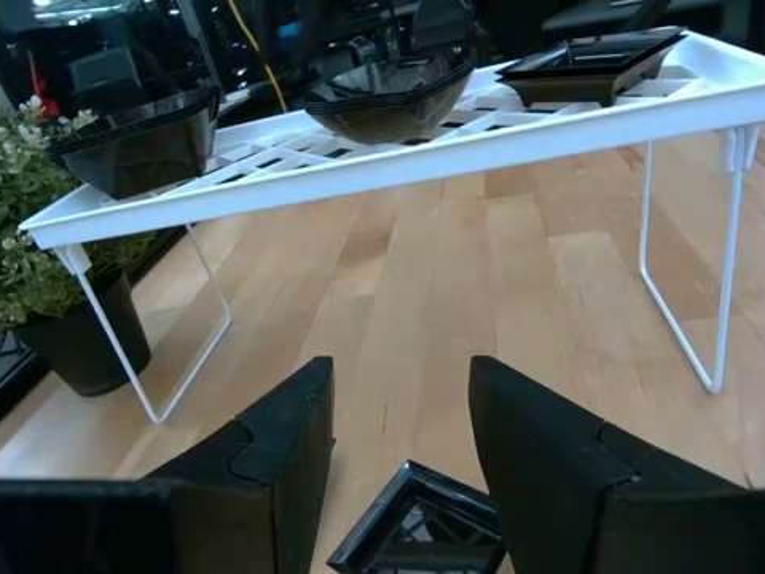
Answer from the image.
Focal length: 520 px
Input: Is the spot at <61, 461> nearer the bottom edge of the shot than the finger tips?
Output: yes
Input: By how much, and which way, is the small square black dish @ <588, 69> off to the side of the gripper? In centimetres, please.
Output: 9.6 to the right
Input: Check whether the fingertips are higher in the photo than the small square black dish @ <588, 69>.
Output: no
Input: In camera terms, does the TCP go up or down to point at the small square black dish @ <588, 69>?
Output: up
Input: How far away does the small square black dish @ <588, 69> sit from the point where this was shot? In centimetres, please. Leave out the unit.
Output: 23.2
